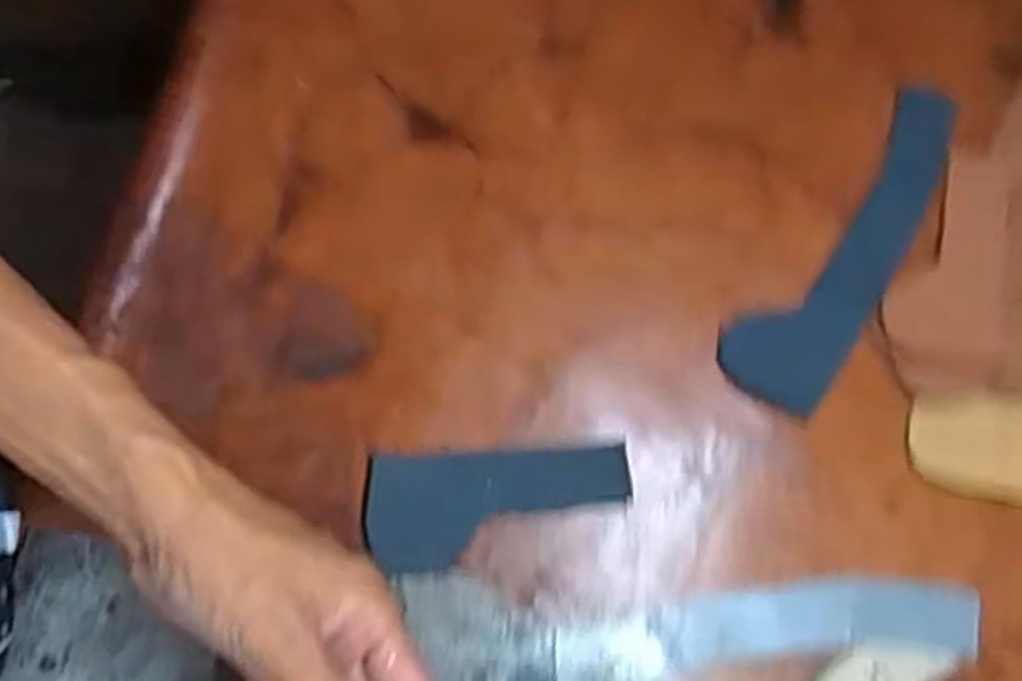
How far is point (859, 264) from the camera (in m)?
0.496
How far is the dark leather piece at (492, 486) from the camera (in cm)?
47.2
